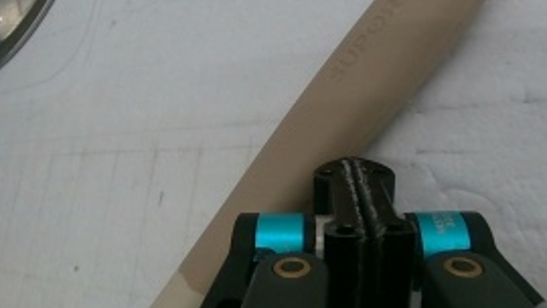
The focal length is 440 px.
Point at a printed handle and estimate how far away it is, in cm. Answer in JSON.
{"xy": [361, 67], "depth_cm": 9.6}
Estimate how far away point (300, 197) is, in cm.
10.0
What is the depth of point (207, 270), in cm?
10.3
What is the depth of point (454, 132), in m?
0.104
